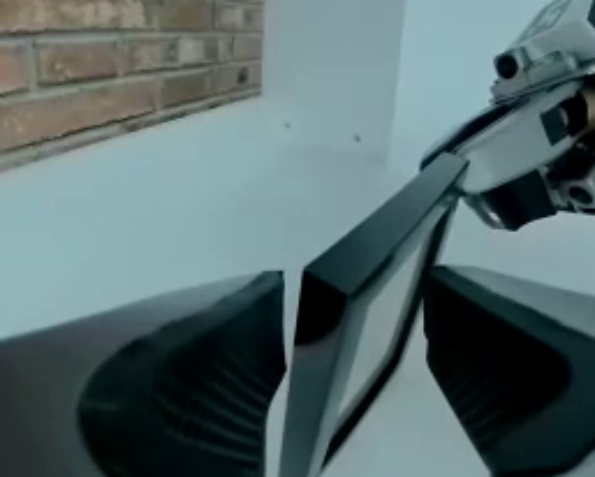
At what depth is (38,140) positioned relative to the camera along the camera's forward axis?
0.35m

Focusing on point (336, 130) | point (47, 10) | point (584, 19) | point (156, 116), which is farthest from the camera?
point (336, 130)

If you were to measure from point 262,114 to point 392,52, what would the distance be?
24.2 cm

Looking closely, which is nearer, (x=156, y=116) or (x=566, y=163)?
(x=566, y=163)

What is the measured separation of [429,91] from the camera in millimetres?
466

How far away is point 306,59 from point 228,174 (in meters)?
0.23

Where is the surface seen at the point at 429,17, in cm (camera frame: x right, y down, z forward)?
(18.9, -30.8, 40.6)

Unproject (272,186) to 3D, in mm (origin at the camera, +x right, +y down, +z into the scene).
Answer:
(-34, -66, 458)

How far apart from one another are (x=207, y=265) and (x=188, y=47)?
37.2 centimetres

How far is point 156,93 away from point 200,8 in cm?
16.1

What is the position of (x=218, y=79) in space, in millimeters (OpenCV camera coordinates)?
(-151, -276, 587)

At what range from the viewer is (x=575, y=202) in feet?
0.66

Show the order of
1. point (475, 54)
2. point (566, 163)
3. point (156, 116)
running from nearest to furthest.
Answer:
point (566, 163)
point (475, 54)
point (156, 116)

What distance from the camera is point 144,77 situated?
0.44 meters

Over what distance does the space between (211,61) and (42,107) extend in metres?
0.31

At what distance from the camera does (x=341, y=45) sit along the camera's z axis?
1.566 feet

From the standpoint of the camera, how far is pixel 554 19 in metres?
0.17

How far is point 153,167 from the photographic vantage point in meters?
0.40

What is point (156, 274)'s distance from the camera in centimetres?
30.5

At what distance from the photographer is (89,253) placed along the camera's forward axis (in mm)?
315

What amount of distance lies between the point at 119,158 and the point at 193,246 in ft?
0.42

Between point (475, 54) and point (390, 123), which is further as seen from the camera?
point (390, 123)

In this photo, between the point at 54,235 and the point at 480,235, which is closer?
the point at 54,235
